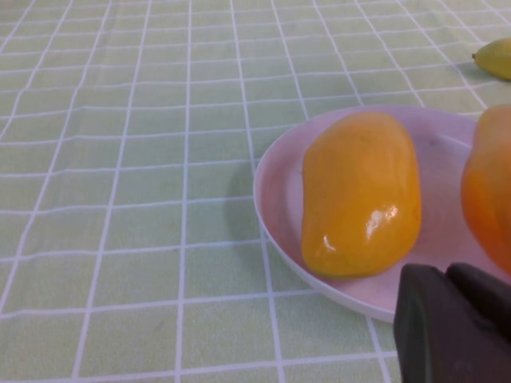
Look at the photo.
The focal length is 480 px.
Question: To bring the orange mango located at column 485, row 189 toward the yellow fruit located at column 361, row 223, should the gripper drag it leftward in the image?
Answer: Yes.

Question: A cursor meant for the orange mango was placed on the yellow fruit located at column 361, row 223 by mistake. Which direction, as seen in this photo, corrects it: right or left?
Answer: Right.

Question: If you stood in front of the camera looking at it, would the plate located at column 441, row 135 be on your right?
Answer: No.

